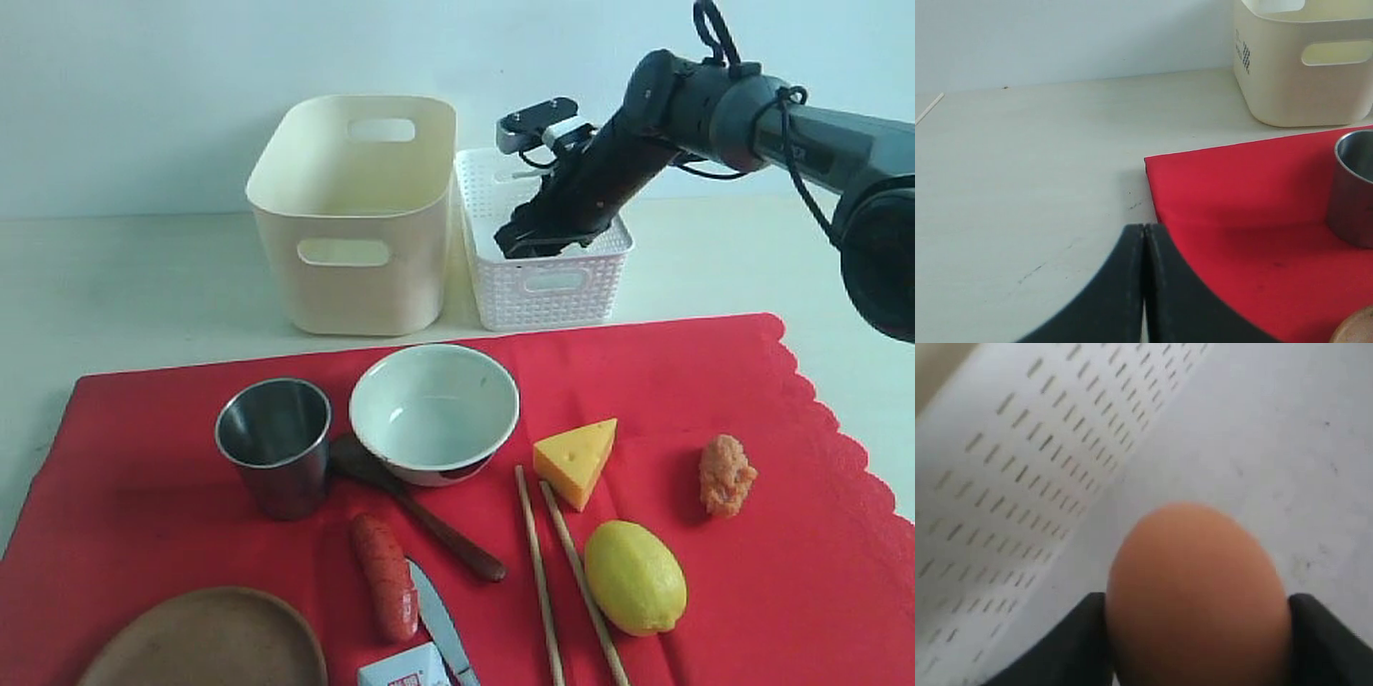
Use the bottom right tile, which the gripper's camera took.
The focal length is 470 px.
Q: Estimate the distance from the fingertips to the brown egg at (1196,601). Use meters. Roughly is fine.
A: 0.03 meters
